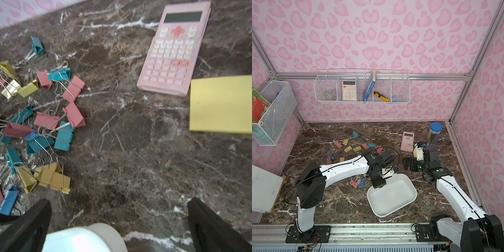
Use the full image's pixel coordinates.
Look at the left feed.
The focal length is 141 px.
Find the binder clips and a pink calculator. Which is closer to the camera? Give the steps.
Binder clips: at (46, 120), depth ≈ 29.0 cm
Pink calculator: at (174, 49), depth ≈ 23.3 cm
Comparison: 23.3 < 29.0
Answer: pink calculator
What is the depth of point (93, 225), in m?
0.210
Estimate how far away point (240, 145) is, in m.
0.182
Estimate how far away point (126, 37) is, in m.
0.304
